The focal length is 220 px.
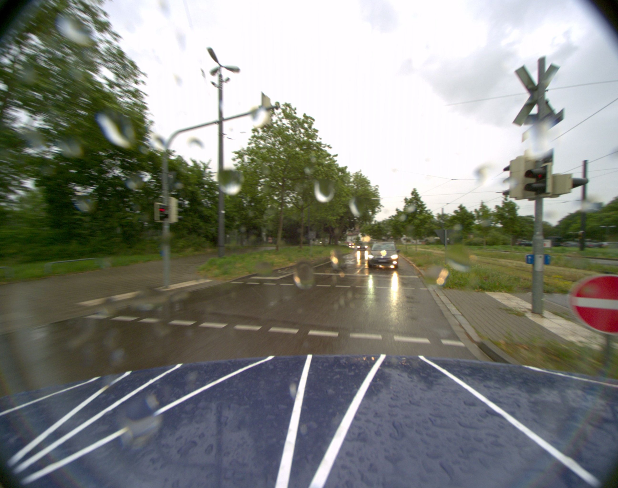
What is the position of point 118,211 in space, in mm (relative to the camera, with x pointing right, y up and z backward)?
(-14786, 2693, -16708)

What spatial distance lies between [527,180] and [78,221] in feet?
80.5

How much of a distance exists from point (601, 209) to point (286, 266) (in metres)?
86.5

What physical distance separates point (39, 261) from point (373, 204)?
131 feet

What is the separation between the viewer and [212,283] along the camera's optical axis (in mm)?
8998

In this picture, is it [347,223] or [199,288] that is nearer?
[199,288]

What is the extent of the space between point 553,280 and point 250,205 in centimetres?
2826

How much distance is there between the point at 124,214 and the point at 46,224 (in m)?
7.61

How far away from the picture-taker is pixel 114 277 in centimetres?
938

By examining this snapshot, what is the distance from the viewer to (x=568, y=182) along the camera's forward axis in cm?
411

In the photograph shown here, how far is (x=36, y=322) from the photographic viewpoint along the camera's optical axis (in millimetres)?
4739

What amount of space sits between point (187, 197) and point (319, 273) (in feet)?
49.8

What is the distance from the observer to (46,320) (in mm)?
4826

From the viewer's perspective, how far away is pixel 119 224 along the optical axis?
15.2 meters

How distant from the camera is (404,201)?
28839mm

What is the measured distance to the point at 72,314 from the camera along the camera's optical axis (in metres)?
5.22

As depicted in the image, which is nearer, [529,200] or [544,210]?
[544,210]

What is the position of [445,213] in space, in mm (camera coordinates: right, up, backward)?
(45165, 11025, -72378)

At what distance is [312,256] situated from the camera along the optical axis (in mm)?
20722

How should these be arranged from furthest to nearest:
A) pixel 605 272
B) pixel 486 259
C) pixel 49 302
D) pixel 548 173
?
pixel 486 259 → pixel 605 272 → pixel 49 302 → pixel 548 173

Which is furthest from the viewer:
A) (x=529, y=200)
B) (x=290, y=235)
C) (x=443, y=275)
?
(x=290, y=235)

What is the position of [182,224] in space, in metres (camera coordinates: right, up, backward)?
(-11.50, 1.96, -19.60)
